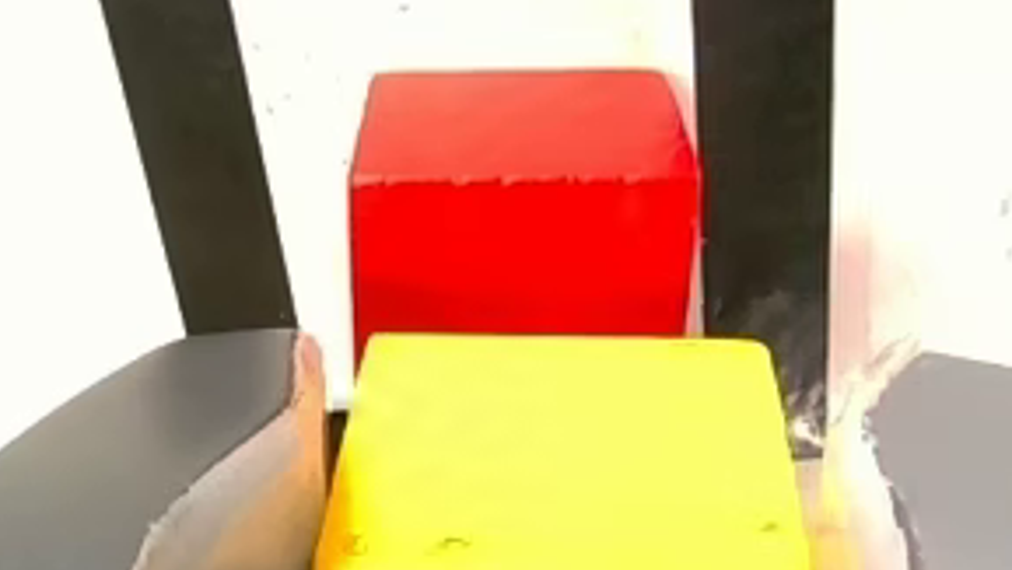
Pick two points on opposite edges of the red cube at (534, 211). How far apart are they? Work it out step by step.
Physical size ≈ 4.0 cm
Opposite edges: (352, 217), (699, 206)
Apparent size = sqrt((699 - 352)^2 + (217 - 206)^2) = 347 px
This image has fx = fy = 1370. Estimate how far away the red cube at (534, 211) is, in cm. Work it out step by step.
Depth = focal length * physical size / apparent size = 1370 * 4.0 / 347 = 15.8 cm
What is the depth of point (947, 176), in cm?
19.0
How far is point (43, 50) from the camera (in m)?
0.194
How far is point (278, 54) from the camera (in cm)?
19.0
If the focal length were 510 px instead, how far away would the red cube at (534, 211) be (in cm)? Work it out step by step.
Depth = focal length * physical size / apparent size = 510 * 4.0 / 347 = 5.9 cm
